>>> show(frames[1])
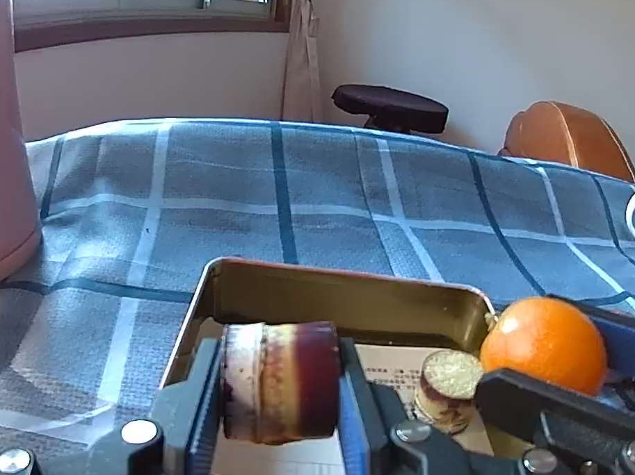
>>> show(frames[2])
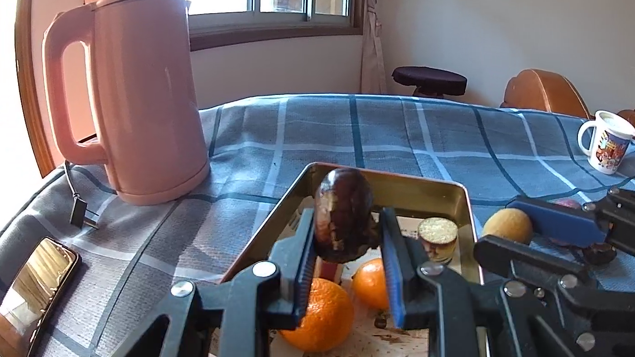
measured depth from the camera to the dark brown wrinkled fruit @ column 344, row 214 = 97mm
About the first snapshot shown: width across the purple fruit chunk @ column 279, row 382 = 29mm
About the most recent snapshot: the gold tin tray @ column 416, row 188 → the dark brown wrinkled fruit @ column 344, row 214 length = 165mm
